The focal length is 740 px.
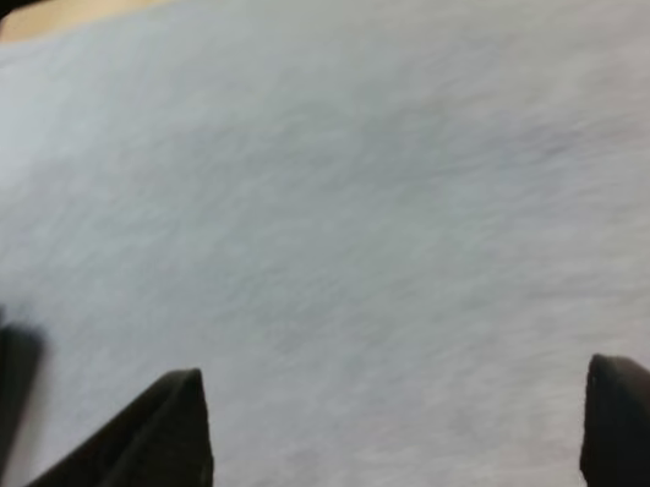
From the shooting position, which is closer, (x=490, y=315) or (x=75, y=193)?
(x=490, y=315)

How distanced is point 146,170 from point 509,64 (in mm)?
291

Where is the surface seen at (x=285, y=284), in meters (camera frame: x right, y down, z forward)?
(-0.025, 0.026, 0.472)

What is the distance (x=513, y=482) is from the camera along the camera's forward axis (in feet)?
1.16

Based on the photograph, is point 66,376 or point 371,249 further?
point 66,376

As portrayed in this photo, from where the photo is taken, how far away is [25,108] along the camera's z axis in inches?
28.05

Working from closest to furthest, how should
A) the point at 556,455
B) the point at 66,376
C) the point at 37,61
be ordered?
1. the point at 556,455
2. the point at 66,376
3. the point at 37,61

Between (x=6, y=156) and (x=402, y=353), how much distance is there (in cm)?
46.3

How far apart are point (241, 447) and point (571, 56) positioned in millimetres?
296

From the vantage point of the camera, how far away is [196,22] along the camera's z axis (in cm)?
61.9

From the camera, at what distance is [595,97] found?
1.324 feet

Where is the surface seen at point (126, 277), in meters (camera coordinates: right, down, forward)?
(-0.145, 0.025, 0.554)

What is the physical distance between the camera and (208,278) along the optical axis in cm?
51.0

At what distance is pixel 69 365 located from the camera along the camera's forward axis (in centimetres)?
55.2

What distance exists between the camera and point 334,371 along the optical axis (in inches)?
16.92

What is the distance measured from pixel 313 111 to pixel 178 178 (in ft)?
0.40

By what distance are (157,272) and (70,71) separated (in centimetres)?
26.0

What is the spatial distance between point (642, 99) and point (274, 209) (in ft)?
0.77

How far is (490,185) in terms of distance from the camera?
0.42 meters

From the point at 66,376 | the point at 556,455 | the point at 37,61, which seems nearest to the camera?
the point at 556,455

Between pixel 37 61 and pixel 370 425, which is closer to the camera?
pixel 370 425

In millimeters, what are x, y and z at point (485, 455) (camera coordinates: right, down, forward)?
(79, 105, 366)

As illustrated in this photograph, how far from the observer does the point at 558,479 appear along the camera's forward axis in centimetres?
34.5
